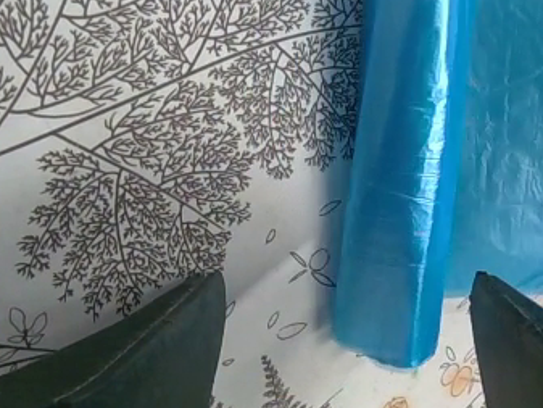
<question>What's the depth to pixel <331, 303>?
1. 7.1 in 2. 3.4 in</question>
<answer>1</answer>
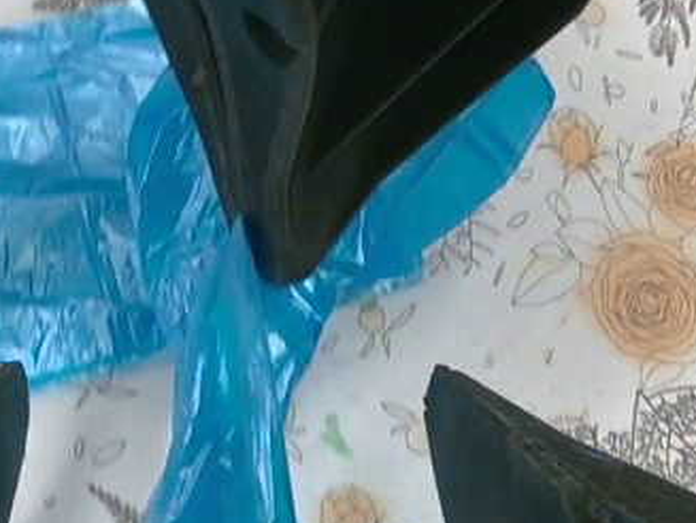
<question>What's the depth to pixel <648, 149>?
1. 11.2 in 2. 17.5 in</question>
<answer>1</answer>
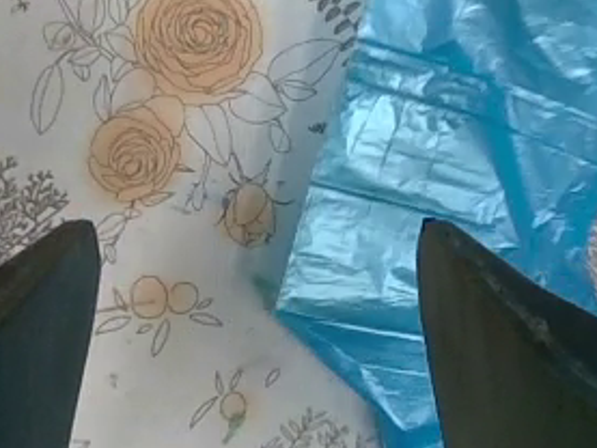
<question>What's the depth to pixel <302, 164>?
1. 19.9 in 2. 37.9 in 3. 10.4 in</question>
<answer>3</answer>
